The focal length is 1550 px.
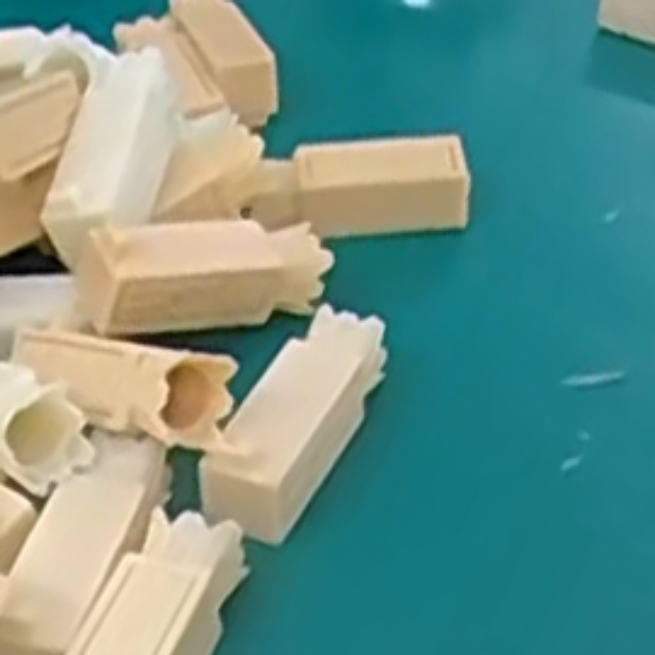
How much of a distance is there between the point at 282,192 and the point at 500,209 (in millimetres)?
66

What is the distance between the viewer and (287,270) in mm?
390

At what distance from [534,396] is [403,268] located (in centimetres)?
5.8

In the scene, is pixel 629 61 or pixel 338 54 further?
pixel 338 54

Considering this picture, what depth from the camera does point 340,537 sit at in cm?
34.6

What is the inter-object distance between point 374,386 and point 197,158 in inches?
3.04

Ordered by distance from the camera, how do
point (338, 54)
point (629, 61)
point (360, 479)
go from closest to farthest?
point (360, 479) → point (629, 61) → point (338, 54)

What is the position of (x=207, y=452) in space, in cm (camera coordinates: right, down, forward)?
(-2.6, 2.7, 33.8)

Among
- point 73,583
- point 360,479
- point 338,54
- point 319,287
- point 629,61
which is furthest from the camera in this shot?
point 338,54

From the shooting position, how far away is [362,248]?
0.427 m

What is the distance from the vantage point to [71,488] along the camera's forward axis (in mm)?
333

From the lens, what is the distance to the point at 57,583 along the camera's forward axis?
1.034 ft

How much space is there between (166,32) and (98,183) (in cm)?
12.8

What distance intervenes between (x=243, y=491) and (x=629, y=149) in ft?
0.621

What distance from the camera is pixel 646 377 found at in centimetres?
38.3

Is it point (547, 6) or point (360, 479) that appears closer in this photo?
point (360, 479)

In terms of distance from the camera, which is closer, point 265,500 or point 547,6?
point 265,500

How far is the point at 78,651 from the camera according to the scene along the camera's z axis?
0.299 metres

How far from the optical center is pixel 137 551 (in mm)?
322

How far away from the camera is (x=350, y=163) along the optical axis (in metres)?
0.434

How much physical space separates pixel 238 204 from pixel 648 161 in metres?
0.125

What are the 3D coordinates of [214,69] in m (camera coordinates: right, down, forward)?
(-0.034, -0.078, 0.472)

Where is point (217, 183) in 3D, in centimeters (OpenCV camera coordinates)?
(-2.9, -3.8, 40.8)
